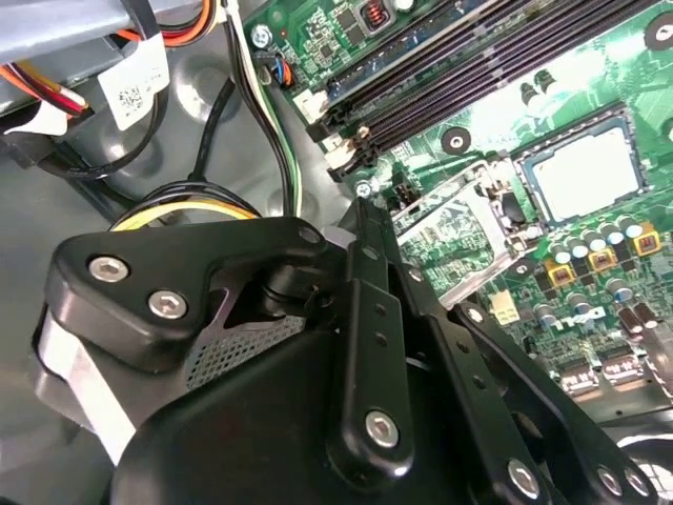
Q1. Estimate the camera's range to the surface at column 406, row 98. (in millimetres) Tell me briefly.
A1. About 158 mm.

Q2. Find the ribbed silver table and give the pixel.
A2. I can't answer that: there isn't a ribbed silver table in the photo.

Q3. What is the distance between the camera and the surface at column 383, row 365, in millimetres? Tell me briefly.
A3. About 77 mm.

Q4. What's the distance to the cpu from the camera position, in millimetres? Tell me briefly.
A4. About 165 mm.

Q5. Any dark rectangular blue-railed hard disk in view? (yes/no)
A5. No

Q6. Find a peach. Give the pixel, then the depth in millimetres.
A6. This photo doesn't show any peach.

